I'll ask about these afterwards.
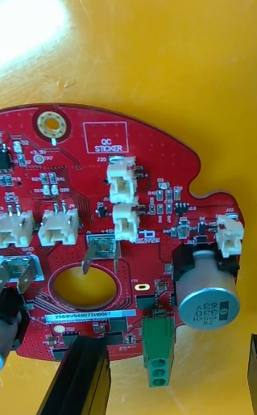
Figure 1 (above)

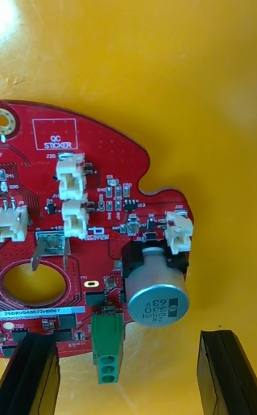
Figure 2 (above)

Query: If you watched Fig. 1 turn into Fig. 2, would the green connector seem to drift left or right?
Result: left
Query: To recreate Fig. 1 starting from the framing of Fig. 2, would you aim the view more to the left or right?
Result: left
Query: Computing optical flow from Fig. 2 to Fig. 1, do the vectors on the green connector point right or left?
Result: right
